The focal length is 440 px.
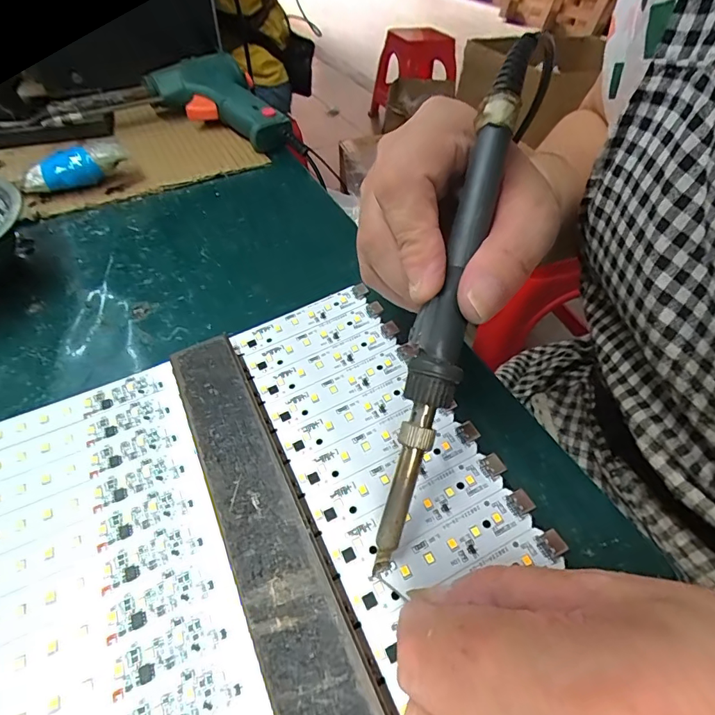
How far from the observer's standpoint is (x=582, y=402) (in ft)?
0.984

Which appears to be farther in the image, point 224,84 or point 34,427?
point 224,84

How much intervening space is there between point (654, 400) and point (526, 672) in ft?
0.602

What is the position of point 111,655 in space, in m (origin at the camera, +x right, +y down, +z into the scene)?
(-0.084, 0.101, 0.151)

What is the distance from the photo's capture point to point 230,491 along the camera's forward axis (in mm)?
169

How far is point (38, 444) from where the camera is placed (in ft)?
0.669

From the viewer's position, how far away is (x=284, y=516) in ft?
0.531

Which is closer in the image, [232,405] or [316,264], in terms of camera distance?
[232,405]

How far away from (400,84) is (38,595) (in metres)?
2.406

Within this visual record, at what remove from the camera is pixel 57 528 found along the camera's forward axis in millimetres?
179

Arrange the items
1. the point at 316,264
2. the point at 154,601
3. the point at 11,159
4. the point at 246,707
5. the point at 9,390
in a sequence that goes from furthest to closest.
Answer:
1. the point at 11,159
2. the point at 316,264
3. the point at 9,390
4. the point at 154,601
5. the point at 246,707

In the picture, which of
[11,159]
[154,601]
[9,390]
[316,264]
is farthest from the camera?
[11,159]

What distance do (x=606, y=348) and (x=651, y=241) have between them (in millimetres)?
83

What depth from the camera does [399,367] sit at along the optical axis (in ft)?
0.713

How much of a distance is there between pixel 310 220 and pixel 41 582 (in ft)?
0.868

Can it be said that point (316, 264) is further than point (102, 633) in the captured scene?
Yes

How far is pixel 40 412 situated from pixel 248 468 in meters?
0.118

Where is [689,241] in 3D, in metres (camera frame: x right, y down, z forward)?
(0.133, -0.046, 0.176)

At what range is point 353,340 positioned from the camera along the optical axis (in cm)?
23.1

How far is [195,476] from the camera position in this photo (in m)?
0.190

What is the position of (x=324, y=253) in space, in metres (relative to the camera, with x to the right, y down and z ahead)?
(-0.023, -0.073, 0.310)

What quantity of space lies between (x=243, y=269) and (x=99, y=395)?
11.8cm

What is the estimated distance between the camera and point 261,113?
379 millimetres
